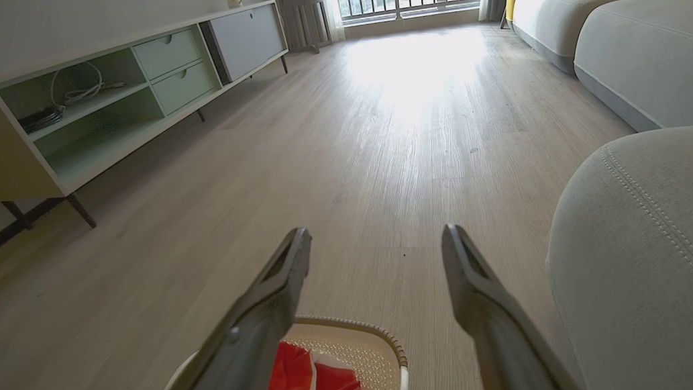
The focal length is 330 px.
Estimate, in the real 3D scene, the distance from the spot at (601, 117) to the spot at (687, 211).
109cm.
How far is it from the spot at (256, 231) over to the spot at (361, 58)?
204cm.
Which is nearer to us in this shot, the spot at (687, 211) or the spot at (390, 115)?
The spot at (687, 211).
